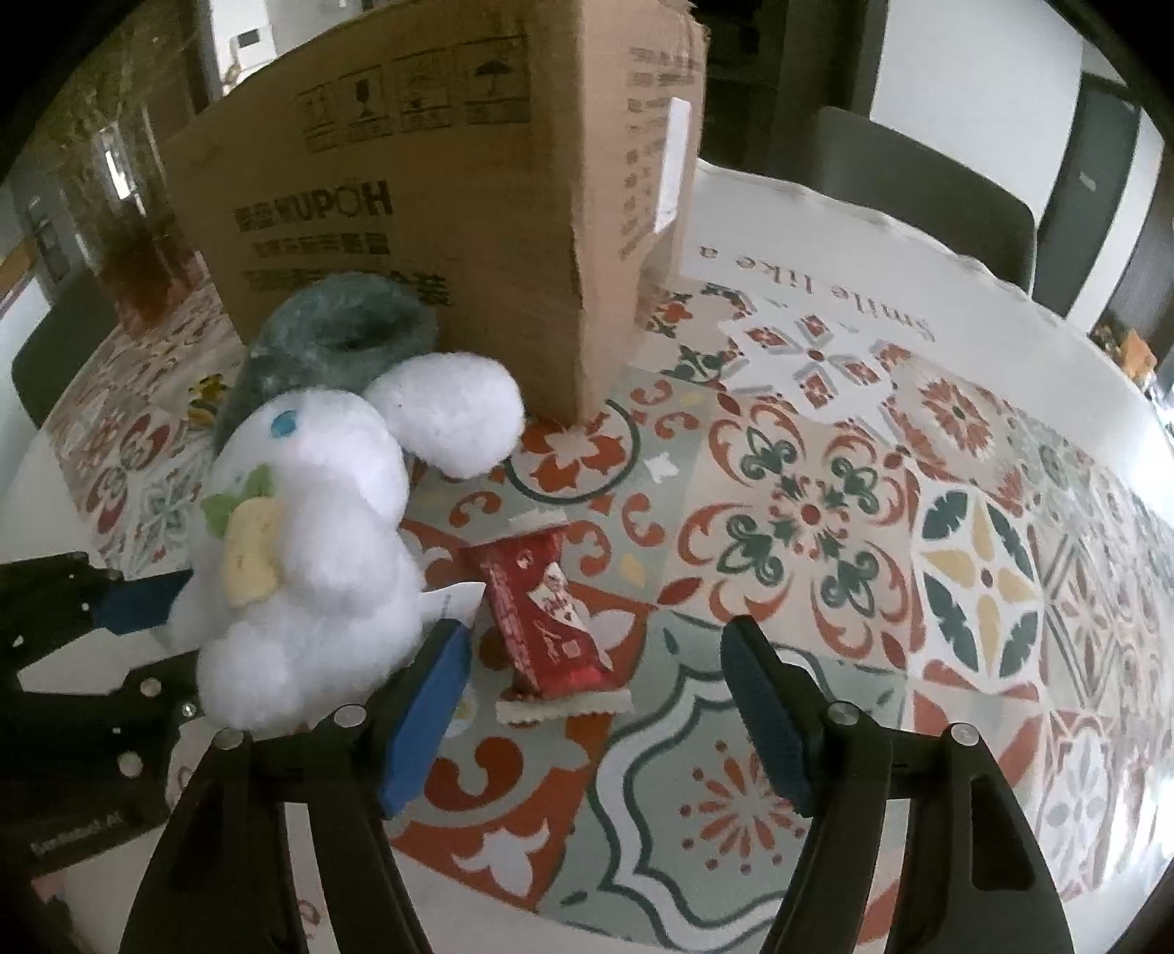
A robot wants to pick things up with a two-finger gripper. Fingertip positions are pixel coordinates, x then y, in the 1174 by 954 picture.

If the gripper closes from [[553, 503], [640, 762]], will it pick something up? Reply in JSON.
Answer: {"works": true}

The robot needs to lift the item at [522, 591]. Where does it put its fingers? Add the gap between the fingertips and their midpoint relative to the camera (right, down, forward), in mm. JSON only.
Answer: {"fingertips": [[534, 522], [586, 756]], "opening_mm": 74, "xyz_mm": [-10, 36, 125]}

